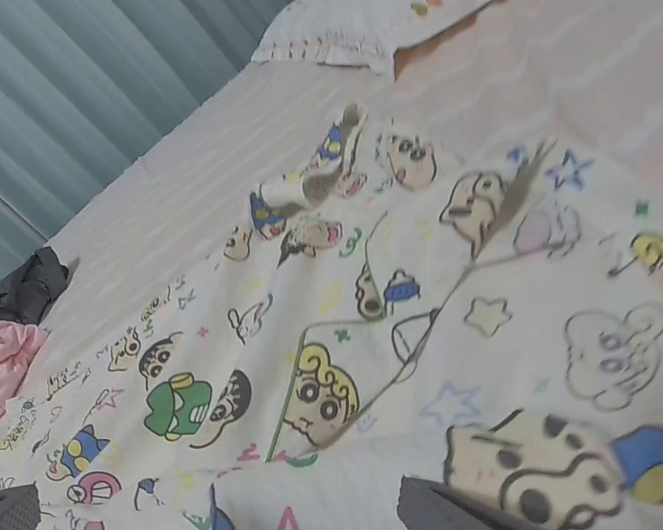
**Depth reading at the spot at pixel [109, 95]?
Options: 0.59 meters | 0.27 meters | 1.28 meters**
1.28 meters

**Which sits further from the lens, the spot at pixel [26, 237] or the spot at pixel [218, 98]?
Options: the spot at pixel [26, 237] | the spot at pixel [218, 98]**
the spot at pixel [26, 237]

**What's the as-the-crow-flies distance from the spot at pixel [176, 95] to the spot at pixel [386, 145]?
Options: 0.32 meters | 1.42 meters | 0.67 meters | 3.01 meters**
1.42 meters

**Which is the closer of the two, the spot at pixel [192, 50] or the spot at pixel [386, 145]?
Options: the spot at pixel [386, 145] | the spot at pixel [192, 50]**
the spot at pixel [386, 145]

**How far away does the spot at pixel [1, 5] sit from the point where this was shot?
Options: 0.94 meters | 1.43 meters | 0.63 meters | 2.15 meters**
0.94 meters

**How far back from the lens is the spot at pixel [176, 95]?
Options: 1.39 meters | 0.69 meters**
1.39 meters

